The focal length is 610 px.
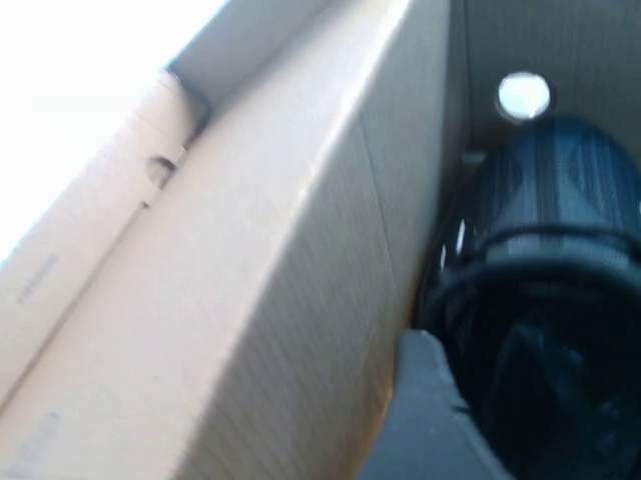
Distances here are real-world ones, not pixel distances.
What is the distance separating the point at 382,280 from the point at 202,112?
227 mm

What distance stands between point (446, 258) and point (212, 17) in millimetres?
210

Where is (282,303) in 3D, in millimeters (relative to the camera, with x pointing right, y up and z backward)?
(-9, -13, -156)

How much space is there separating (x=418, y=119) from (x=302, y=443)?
0.443 feet

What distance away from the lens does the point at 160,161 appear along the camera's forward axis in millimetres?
372

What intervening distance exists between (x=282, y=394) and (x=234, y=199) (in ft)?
0.25

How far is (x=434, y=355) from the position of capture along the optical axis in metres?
0.10

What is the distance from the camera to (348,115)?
18.5cm

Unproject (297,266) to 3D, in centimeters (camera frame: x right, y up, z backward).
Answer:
(-0.5, -0.3, -16.1)

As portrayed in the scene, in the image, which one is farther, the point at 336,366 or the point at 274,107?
the point at 274,107

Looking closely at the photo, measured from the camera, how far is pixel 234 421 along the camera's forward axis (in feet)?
0.47

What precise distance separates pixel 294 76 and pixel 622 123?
0.494ft

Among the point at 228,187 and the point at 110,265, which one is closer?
the point at 228,187

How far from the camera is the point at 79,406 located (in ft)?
0.62

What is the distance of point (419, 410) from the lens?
0.08 meters

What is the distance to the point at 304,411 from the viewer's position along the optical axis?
175mm

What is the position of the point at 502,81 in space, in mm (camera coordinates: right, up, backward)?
(88, 82, -289)

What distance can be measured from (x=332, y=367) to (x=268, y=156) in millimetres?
78

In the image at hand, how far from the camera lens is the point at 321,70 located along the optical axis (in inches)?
9.41

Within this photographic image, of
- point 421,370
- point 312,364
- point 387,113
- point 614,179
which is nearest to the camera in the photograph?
point 421,370

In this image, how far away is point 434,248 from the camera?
293mm

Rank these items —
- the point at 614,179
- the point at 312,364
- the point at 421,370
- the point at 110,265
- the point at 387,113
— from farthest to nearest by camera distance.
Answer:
the point at 110,265, the point at 614,179, the point at 387,113, the point at 312,364, the point at 421,370
